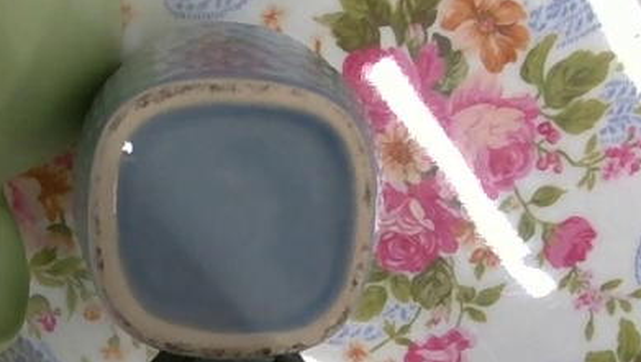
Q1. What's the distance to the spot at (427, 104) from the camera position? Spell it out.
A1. Eight inches.

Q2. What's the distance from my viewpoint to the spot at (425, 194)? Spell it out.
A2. Eight inches.

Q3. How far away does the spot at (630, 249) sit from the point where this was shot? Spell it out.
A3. Eight inches.

